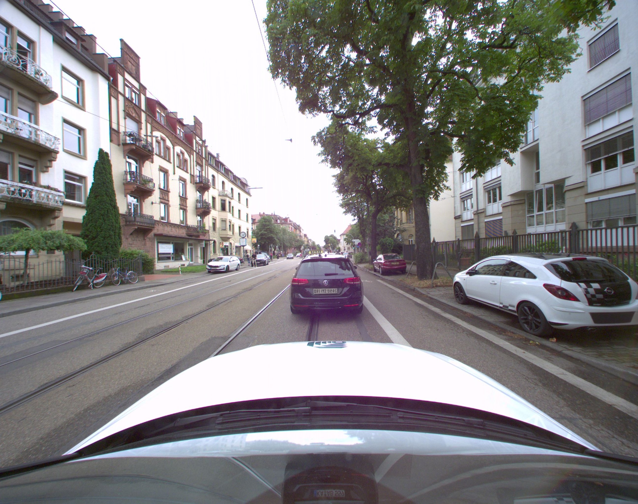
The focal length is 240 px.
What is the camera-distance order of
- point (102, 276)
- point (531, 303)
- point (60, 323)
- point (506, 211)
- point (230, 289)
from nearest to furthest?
point (531, 303), point (60, 323), point (230, 289), point (102, 276), point (506, 211)

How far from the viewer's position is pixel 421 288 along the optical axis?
9332 mm

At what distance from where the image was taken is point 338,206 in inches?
1307

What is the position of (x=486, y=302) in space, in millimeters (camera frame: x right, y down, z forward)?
(3989, 1254, 5863)

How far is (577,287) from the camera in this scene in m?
4.03

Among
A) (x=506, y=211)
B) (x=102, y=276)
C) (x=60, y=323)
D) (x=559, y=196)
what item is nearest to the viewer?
(x=60, y=323)

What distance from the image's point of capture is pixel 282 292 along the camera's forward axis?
9.51 meters

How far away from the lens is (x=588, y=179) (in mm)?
13245

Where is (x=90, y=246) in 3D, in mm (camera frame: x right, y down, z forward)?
(-12270, -215, 12552)

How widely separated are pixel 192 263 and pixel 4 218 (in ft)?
65.1

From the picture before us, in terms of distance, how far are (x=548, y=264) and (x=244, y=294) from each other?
28.3ft

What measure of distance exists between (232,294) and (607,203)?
61.8 ft

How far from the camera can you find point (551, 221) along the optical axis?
17067 mm

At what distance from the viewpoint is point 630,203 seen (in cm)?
1137

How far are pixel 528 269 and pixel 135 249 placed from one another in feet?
89.6

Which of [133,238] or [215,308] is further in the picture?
[133,238]

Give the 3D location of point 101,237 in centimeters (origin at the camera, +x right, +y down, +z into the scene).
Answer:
(-1186, -71, 1274)

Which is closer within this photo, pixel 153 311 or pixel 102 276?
pixel 153 311

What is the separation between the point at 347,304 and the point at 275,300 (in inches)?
130

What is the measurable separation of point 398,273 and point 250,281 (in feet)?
31.8

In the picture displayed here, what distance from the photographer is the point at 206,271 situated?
75.1 ft

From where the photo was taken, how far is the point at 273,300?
304 inches
